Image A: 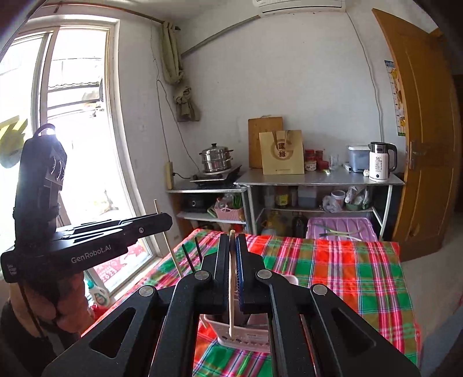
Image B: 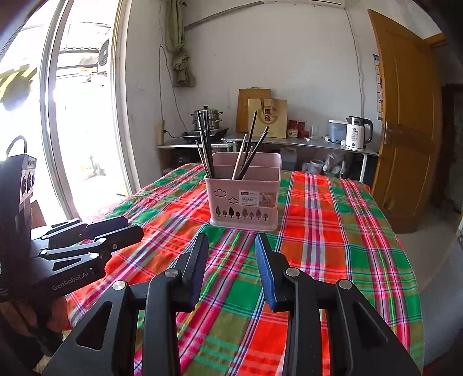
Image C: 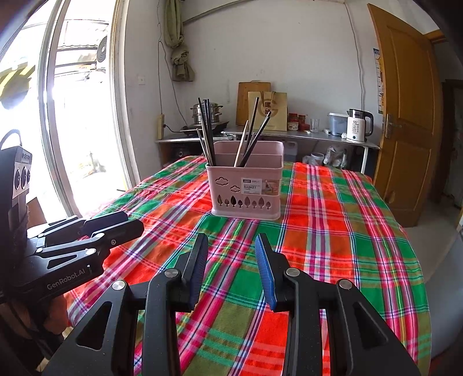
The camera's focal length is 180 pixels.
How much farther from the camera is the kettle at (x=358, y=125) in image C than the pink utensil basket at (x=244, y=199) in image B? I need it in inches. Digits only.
22.6
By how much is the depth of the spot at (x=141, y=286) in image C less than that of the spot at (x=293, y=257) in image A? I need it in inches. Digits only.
16.4
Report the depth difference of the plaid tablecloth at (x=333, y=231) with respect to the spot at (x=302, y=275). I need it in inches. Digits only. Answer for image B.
10.0
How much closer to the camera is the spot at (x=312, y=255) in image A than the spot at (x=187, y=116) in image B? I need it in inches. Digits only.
51.4
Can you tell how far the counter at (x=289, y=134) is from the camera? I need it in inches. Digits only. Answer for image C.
47.4
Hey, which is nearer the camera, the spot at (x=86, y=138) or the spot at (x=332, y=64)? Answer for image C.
spot at (x=332, y=64)
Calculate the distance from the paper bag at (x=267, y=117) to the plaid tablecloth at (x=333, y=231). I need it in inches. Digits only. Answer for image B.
47.0
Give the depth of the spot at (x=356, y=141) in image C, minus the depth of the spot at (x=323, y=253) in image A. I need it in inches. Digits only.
19.9
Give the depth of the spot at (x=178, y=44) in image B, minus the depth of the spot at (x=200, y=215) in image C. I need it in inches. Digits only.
33.9
